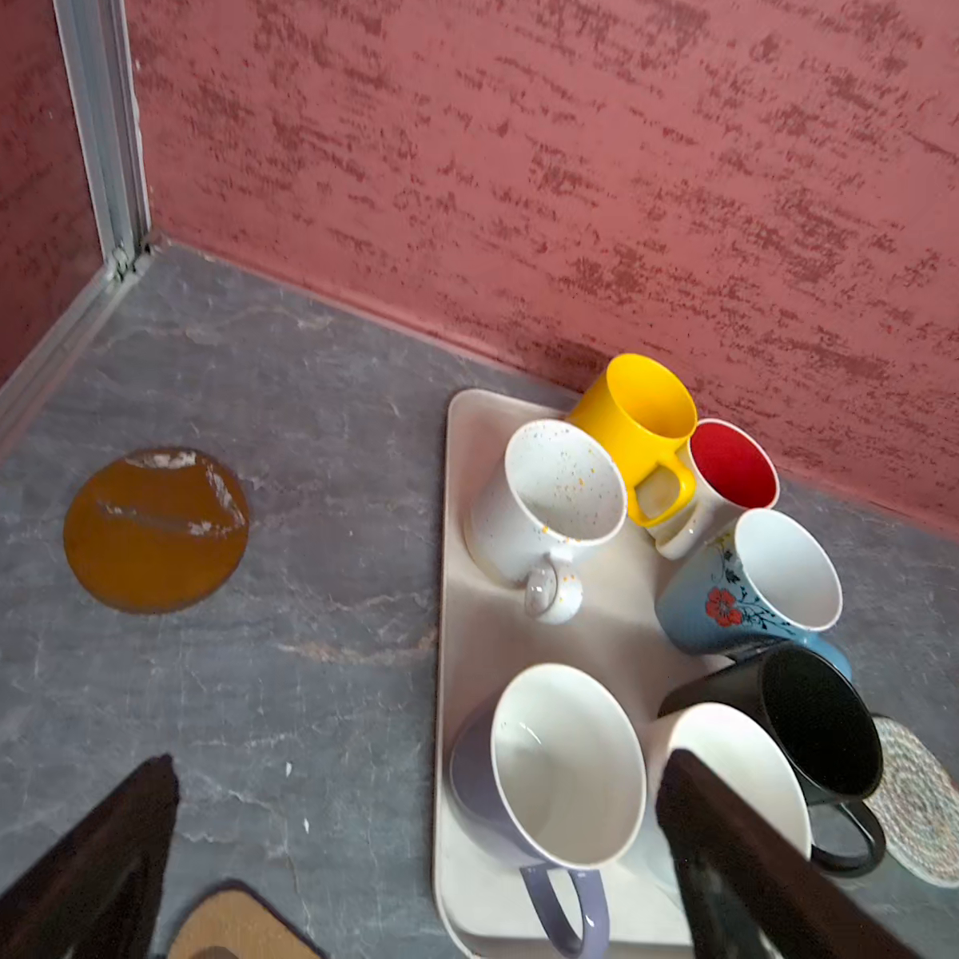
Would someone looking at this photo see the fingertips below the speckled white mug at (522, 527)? yes
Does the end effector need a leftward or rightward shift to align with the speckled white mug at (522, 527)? right
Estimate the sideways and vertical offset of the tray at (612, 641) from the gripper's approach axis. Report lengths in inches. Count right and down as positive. +6.0, +8.0
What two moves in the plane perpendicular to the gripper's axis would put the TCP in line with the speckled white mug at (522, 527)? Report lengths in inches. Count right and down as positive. +2.7, +3.6
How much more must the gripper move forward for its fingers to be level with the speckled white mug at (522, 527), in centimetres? 22.8
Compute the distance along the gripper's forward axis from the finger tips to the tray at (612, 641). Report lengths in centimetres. 25.4
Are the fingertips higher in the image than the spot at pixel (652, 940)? yes
